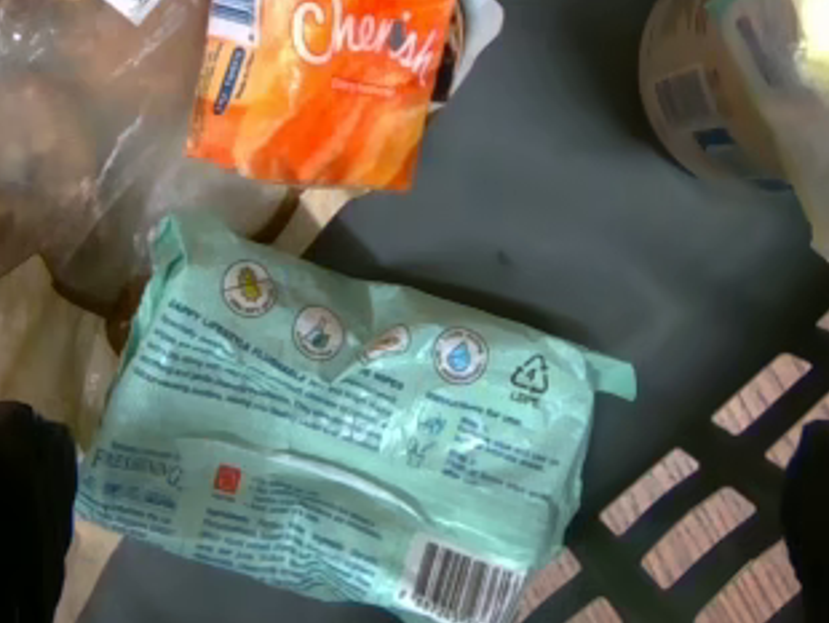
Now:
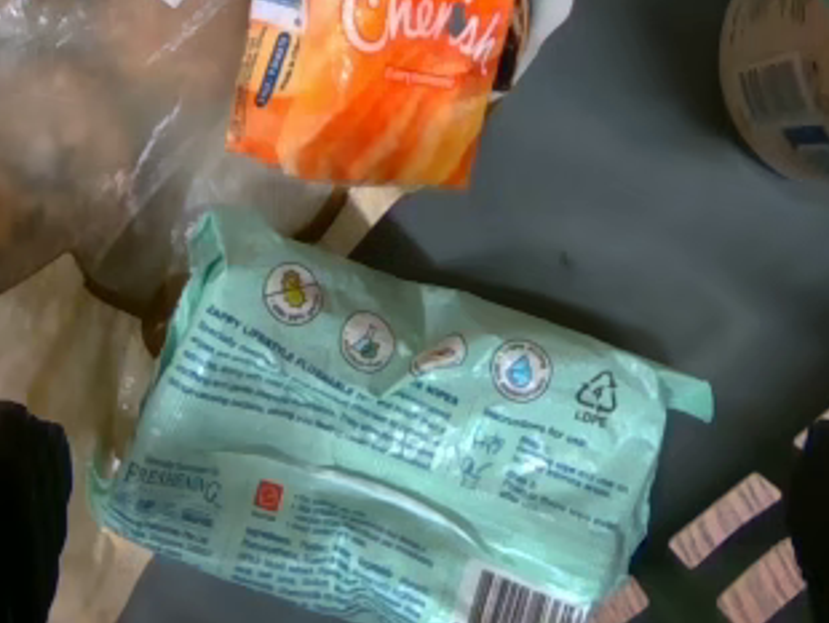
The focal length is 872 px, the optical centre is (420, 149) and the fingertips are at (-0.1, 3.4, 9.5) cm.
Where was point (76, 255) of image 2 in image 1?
[44, 257]
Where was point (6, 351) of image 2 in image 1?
out of view
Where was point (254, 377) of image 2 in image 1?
[213, 366]
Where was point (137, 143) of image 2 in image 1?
[102, 151]
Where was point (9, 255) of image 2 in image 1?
out of view
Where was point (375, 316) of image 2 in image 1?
[326, 310]
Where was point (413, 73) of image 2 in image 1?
[357, 84]
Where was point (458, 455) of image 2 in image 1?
[404, 436]
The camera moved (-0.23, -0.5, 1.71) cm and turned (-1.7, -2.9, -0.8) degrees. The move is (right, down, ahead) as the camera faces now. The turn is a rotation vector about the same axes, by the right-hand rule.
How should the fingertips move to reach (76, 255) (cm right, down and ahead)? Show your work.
Match in image 1: (44, 257)
Lens distortion: small
With the camera's turn undone = (44, 257) rotated by (1.7, 2.9, 0.8) degrees = (95, 224)
Disparity in y = 224 - 255 = -31 px
Pixels from centre = 224 - 149 = 75 px
Depth = (focal length × move down - pixels from centre × move ahead) / disparity = (872 × (-0.5) - 75 × 1.71) / (-31) = (-436 - 128.25) / (-31) = -564.25 / (-31) = 18.2 cm
Right of the camera = (x - centre x) × depth / focal length = (76 - 420) × 18.2 / 872 = -7.2 cm
Down from the camera = (y - centre y) × depth / focal length = (255 - 149) × 18.2 / 872 = 2.2 cm
From the fingertips = (right, down, depth) - fingertips = (-7.2, 2.2, 18.2) - (-0.1, 3.4, 9.5) = (-7.1, -1.2, 8.7) cm
Between the fingers? no
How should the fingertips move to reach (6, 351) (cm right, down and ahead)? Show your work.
Match in image 1: out of view, so can't triangulate
Estimated depth ≈ 17.5 cm
Right of the camera = (x - centre x) × depth / focal length = (6 - 420) × 17.5 / 872 = -8.3 cm
Down from the camera = (y - centre y) × depth / focal length = (351 - 149) × 17.5 / 872 = 4.1 cm
From the fingertips = (right, down, depth) - fingertips = (-8.3, 4.1, 17.5) - (-0.1, 3.4, 9.5) = (-8.2, 0.7, 8.0) cm
Between the fingers? no
